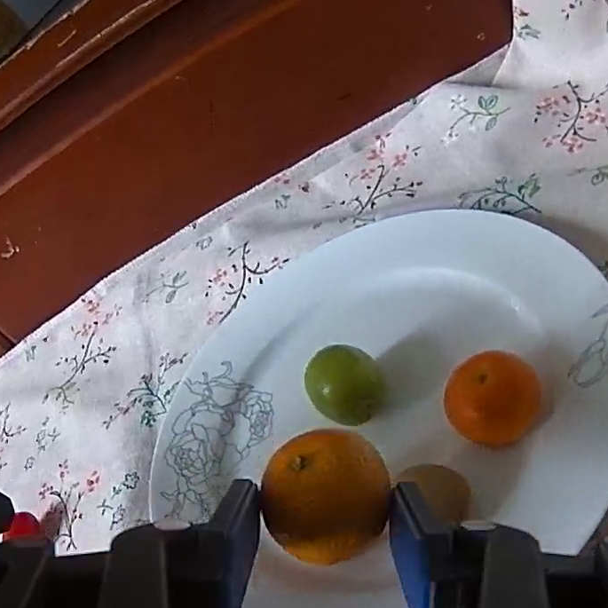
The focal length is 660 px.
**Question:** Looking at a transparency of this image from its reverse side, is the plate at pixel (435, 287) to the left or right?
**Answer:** left

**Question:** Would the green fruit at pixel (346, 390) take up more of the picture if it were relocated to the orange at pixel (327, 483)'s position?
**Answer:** yes

